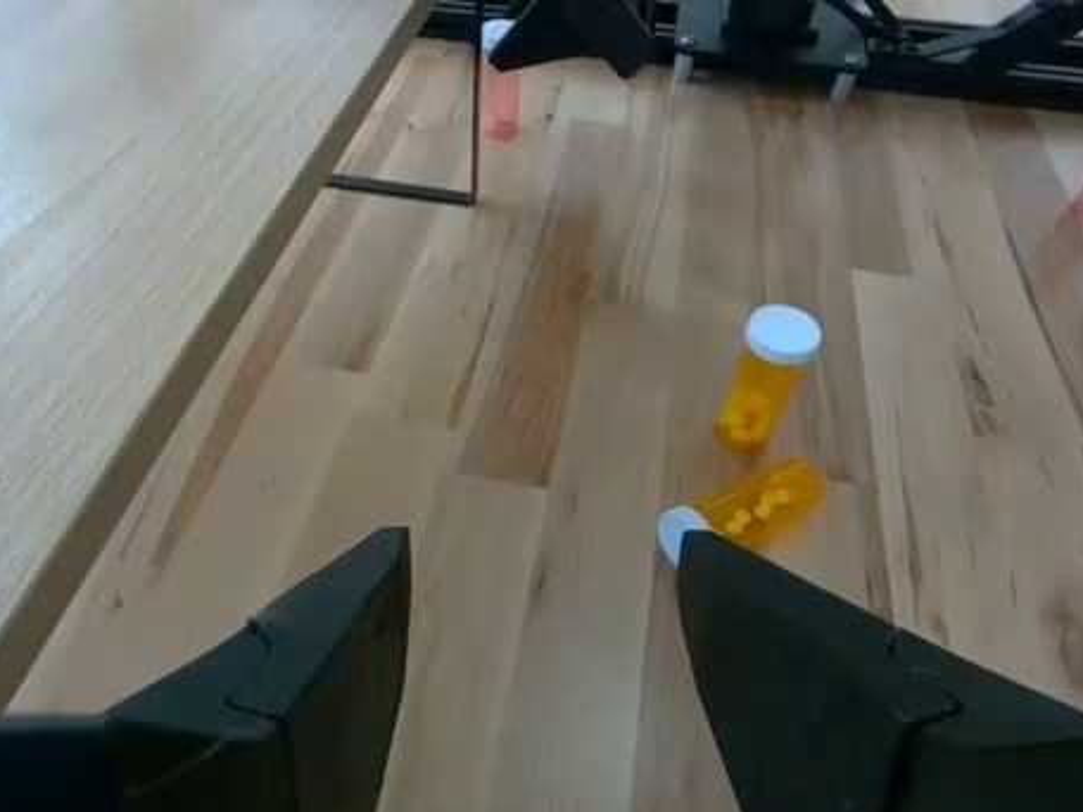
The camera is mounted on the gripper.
Prompt: Confirm or deny: the orange bottle at (782, 333) is wider than 6 cm.
a: Yes
b: No
Response: b

